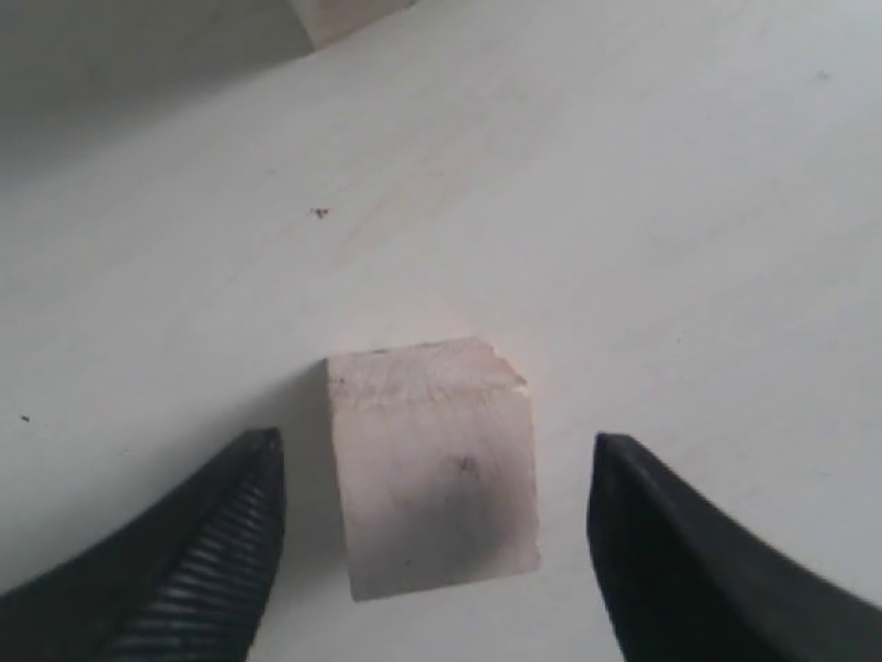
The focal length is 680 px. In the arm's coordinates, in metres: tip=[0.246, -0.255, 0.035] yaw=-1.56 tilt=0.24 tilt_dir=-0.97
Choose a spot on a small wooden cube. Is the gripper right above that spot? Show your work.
Small wooden cube: at (430, 419)
Spot straight below the gripper: (434, 451)
Offset right in the picture ≈ -0.001 m
Offset up in the picture ≈ 0.007 m
Picture right, in the arm's axes = (cos(yaw), sin(yaw)) = (cos(-1.56), sin(-1.56)) = (0.011, -1.000)
Picture up, in the arm's axes = (-sin(yaw), cos(yaw)) = (1.000, 0.011)
Move = offset right · picture right + offset up · picture up = -0.001 · (0.011, -1.000) + 0.007 · (1.000, 0.011) = (0.007, 0.001) m
New position = tip + move = (0.246, -0.255) + (0.007, 0.001) = (0.253, -0.254) m
Distance to move = √(0.007² + 0.001²) = 0.007 m
Lined up (within 0.02 m)? 0.007 < 0.02, so yes
